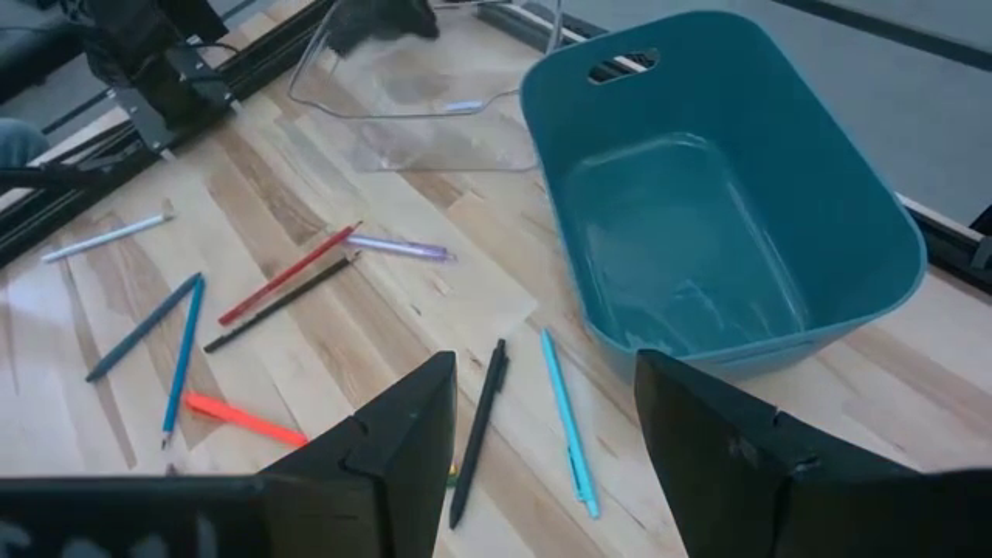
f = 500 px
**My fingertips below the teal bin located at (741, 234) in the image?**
yes

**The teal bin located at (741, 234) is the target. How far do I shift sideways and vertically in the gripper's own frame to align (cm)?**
right 19.2 centimeters / down 5.4 centimeters

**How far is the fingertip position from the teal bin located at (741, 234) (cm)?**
36.6 centimeters

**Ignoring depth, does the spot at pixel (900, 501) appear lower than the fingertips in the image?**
yes

